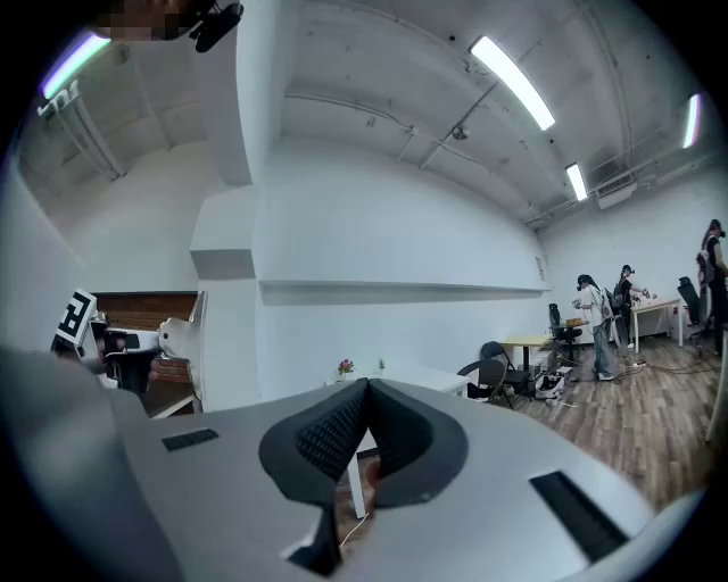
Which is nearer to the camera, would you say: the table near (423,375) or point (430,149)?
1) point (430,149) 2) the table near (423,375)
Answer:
2
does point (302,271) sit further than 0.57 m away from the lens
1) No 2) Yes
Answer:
2
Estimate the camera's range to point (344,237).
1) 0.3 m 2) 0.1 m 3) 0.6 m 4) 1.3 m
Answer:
4
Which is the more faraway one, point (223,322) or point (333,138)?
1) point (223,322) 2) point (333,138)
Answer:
2
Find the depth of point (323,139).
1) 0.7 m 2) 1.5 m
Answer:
2
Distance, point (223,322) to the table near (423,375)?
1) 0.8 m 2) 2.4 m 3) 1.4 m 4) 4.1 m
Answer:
3
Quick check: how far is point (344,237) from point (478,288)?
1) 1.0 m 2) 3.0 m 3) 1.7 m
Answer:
3
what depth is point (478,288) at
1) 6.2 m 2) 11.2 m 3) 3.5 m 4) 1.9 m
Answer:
4
